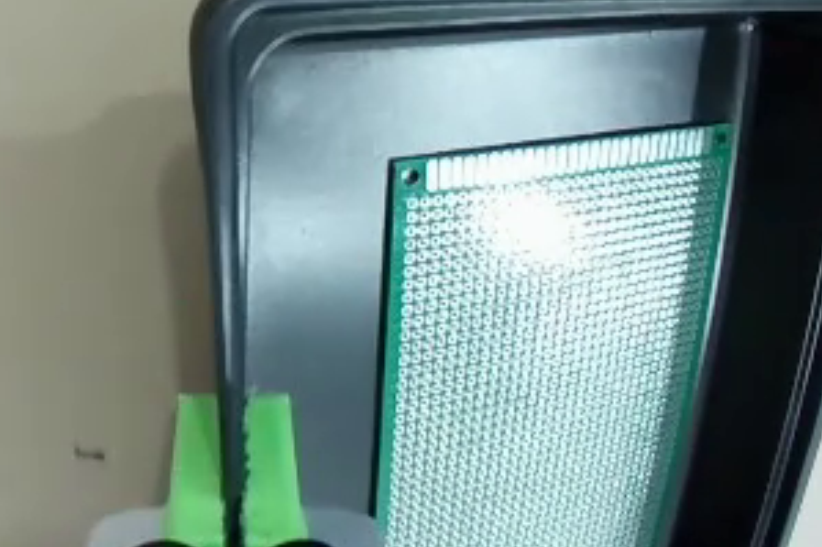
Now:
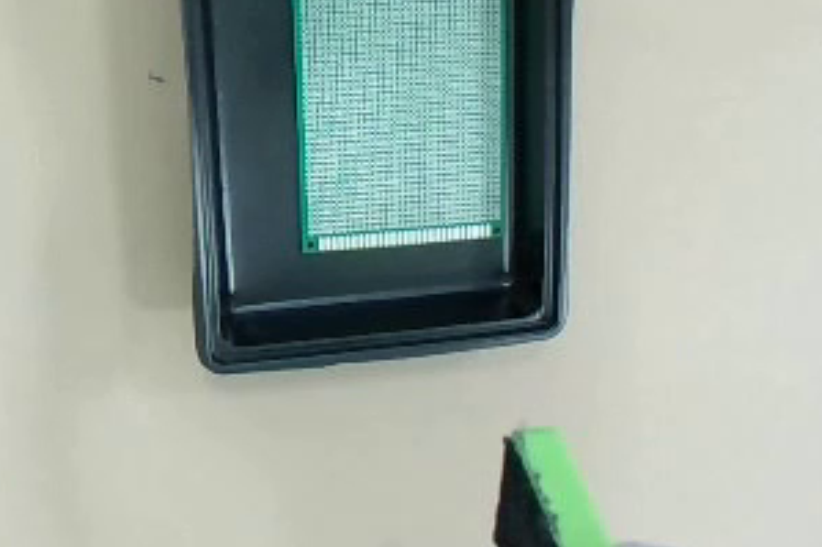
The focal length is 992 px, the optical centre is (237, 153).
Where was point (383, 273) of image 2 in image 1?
out of view
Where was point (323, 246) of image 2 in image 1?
out of view
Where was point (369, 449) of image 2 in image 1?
out of view
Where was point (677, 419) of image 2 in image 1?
out of view
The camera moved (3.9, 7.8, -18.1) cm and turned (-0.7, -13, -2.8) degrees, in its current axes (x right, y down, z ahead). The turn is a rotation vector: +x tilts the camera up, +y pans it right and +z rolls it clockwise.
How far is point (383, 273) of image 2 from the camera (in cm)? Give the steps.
Match in image 1: out of view, so can't triangulate
Depth by eye ≈ 37.7 cm
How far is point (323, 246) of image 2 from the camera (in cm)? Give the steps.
Match in image 1: out of view, so can't triangulate
Depth by eye ≈ 37.2 cm
